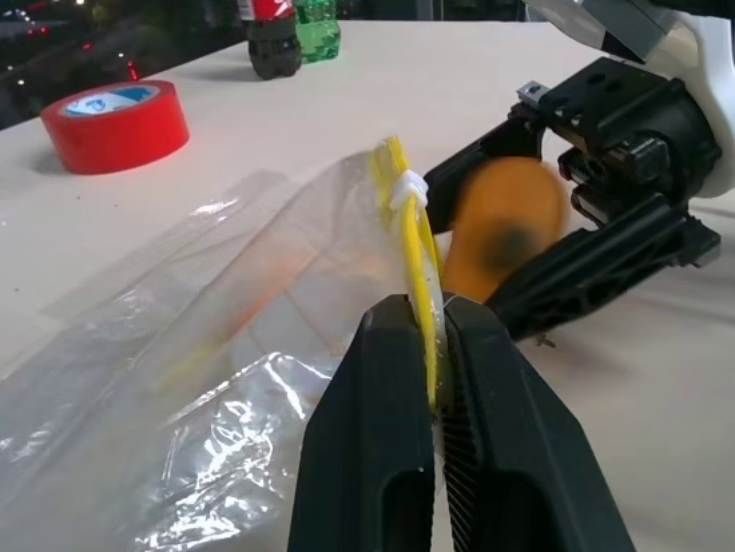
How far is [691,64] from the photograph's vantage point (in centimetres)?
15.1

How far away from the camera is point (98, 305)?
25.9 centimetres

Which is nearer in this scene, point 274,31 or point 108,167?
point 108,167

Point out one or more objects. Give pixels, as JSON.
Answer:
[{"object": "clear plastic bag", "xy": [211, 345]}]

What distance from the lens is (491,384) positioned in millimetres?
68

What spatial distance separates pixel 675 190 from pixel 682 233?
25 mm

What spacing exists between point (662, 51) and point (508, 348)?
0.437 feet

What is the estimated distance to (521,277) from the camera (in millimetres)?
152

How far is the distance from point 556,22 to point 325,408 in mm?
154

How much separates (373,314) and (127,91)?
46.6 centimetres

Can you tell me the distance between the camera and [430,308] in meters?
0.08

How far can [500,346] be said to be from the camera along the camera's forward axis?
0.242 feet

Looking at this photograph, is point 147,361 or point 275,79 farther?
point 275,79

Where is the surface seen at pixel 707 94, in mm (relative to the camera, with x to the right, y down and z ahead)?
(101, -54, 152)

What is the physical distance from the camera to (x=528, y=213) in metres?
0.17

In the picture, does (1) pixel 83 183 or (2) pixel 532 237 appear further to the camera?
(1) pixel 83 183

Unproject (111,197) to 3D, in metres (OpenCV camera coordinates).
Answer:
(-0.184, -0.057, 0.374)

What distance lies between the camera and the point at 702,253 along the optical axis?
0.15m
